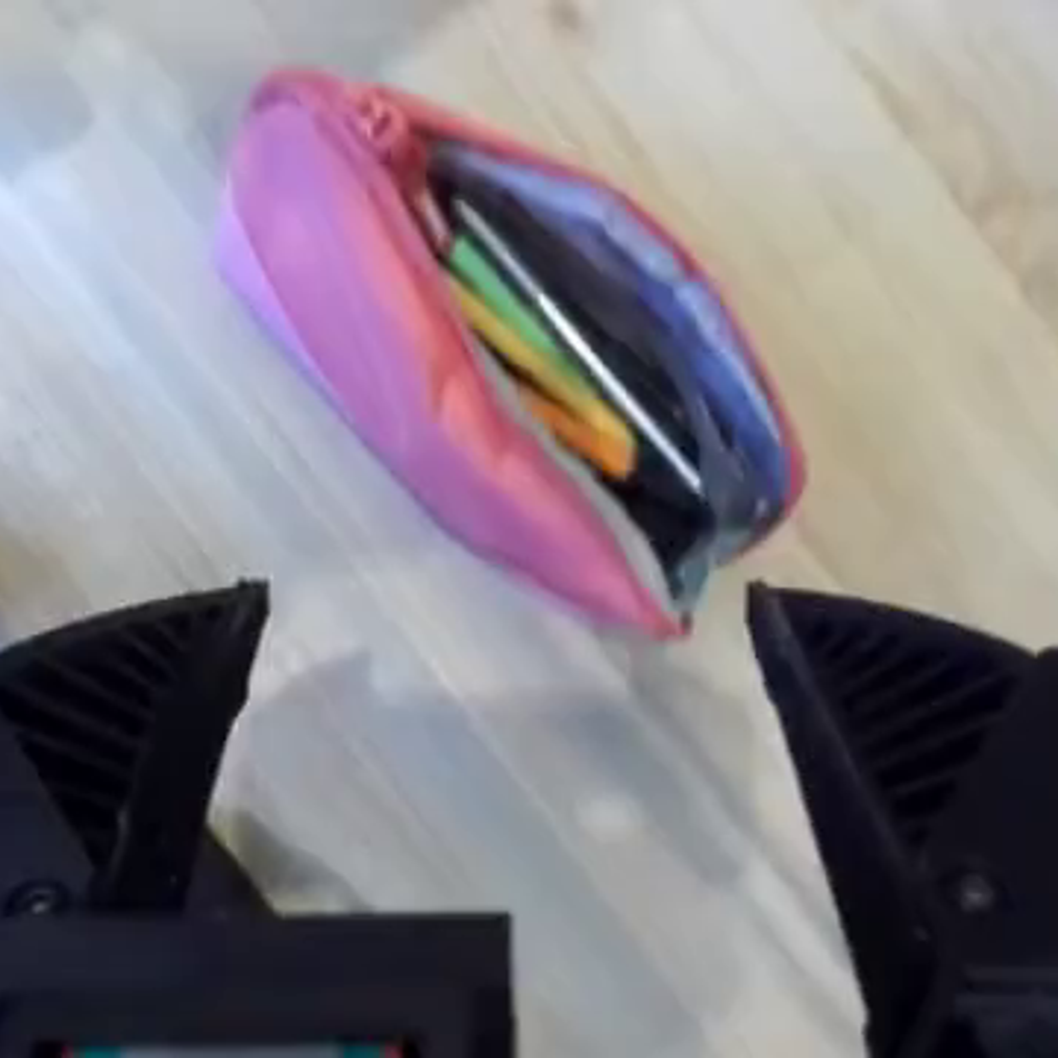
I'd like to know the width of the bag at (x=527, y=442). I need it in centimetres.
12.0 cm

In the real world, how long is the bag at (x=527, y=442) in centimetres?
22.4 cm

